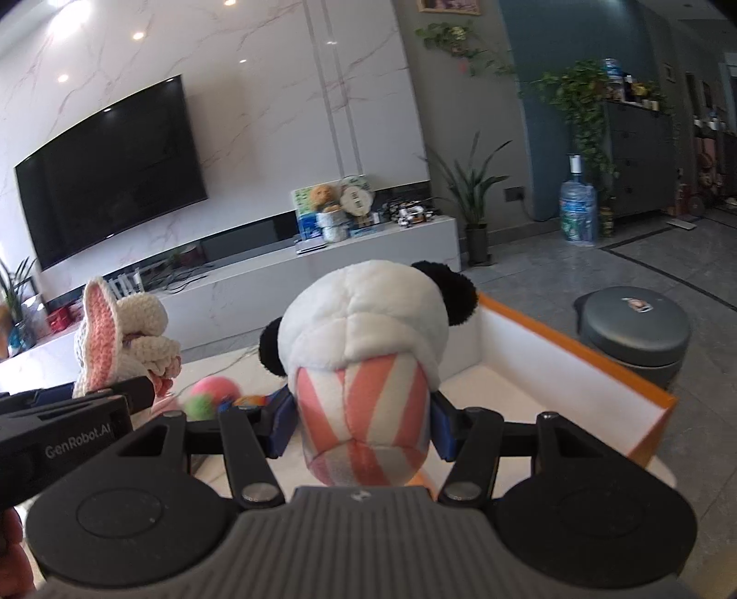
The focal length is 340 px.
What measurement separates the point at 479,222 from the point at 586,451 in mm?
1912

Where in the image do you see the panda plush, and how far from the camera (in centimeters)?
[368, 359], 10.6 centimeters

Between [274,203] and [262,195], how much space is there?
0.076m

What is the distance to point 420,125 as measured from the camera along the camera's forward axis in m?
1.720

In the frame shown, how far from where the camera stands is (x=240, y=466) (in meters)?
0.065

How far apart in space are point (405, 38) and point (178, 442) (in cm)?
216.8

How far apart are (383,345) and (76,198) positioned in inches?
80.65

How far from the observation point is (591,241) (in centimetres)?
185.1

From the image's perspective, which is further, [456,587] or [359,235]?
[359,235]

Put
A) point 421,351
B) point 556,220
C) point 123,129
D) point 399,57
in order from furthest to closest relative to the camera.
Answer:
point 556,220 > point 399,57 > point 123,129 > point 421,351

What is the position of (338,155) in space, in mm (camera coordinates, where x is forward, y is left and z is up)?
(1698, 129, 817)

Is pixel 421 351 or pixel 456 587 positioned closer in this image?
pixel 456 587

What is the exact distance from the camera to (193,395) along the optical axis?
44.3 centimetres

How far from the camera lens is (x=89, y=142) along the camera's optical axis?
3.979ft

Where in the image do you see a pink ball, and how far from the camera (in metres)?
[214, 389], 0.449 metres

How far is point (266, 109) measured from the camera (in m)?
1.511

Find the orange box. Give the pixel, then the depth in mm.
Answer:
(571, 368), 311 mm

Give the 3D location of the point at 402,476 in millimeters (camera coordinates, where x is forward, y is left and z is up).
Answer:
(103, -13, -54)

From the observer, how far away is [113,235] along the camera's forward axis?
56.99 inches

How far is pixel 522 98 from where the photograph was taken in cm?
175.7
